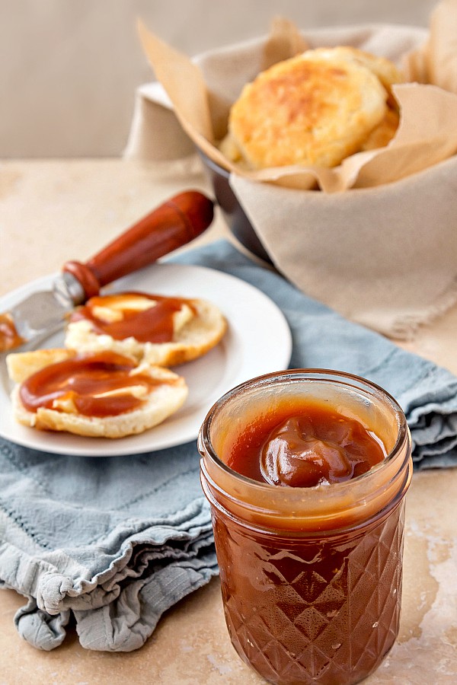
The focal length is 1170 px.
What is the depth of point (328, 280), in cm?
58.2
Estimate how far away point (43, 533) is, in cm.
44.8
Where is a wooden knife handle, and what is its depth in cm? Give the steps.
Pixel: (146, 240)
Edge pixels: (79, 281), (212, 201)
Size in pixels = √((212 − 79)² + (281 − 201)²) = 155 px
True size ≈ 8.1 cm
Depth = focal length × true size ÷ size in pixels = 1170 × 8.1 ÷ 155 = 61.1 cm
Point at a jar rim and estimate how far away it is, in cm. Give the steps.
Pixel: (304, 377)
Edge pixels: (200, 430), (404, 416)
Size in pixels = √((404 − 200)² + (430 − 416)²) = 204 px
True size ≈ 6.8 cm
Depth = focal length × true size ÷ size in pixels = 1170 × 6.8 ÷ 204 = 39.0 cm
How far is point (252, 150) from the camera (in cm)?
58.7
